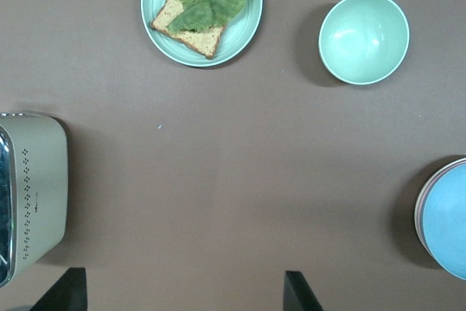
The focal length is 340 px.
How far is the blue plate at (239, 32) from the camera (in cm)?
55.6
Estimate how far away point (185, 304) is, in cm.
64.7
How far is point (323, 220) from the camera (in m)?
0.605
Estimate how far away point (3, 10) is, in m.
0.583
